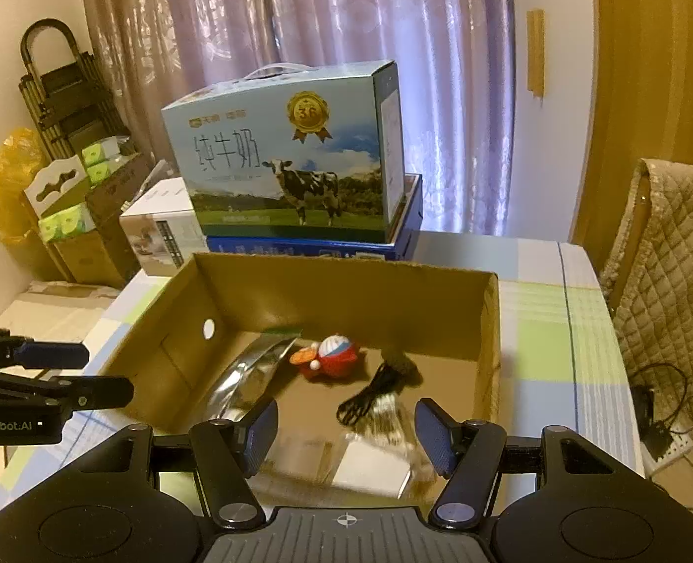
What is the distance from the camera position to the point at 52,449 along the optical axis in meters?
0.348

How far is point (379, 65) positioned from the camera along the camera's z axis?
353 millimetres

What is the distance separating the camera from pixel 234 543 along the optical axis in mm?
44

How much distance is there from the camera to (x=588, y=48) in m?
0.376

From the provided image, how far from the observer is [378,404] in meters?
0.345

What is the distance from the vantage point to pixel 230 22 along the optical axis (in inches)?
45.67

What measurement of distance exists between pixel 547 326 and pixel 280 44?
130.4cm

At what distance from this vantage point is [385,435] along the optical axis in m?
0.320

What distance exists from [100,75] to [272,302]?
1956 mm

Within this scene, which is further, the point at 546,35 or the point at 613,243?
the point at 546,35

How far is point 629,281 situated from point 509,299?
242 mm

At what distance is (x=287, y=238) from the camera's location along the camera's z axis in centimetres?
47.3

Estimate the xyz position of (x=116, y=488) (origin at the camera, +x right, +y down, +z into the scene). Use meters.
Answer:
(-0.043, 0.037, 0.051)

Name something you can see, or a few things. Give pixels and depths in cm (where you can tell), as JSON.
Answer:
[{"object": "dark brown hair scrunchie", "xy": [399, 363], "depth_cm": 37.3}, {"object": "open cardboard box", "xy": [347, 291], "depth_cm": 37.9}, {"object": "black cable", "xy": [367, 402]}, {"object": "silver foil pouch", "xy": [247, 379], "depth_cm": 35.1}, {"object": "milk carton case", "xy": [293, 156], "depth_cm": 39.4}]

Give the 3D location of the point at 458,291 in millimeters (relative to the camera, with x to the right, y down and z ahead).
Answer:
(105, 8, 337)

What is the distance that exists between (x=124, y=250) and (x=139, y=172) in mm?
313

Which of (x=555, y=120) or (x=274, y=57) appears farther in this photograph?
(x=274, y=57)
